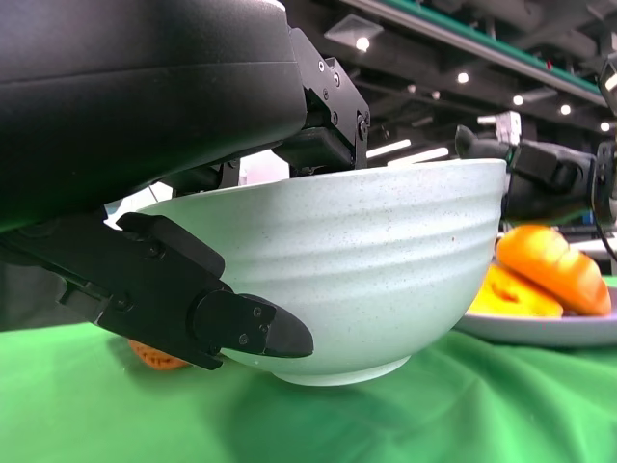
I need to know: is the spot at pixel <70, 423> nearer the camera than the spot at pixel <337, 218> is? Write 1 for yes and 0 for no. 0
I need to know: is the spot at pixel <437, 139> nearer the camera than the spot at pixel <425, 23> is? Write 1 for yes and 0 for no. 0
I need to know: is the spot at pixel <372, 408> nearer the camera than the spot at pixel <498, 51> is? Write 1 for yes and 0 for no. 1
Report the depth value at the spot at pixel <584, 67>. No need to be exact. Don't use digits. eighteen feet
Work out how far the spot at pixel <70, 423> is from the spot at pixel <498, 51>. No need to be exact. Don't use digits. eighteen feet
